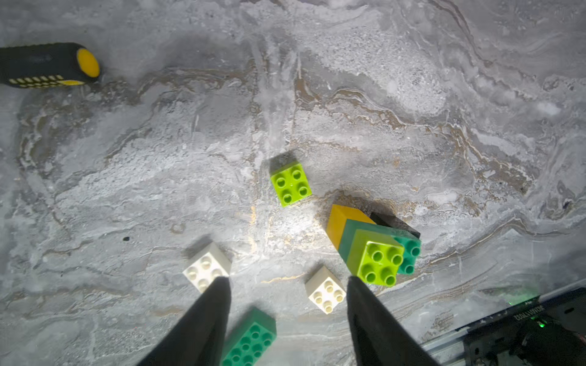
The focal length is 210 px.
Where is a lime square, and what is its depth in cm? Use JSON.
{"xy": [291, 184], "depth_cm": 19.3}
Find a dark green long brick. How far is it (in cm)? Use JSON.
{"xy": [251, 339], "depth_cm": 22.0}
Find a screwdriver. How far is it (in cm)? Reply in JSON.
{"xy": [47, 65], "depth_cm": 14.8}
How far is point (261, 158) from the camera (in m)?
0.20
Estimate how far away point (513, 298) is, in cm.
27.7
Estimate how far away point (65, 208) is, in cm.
19.3
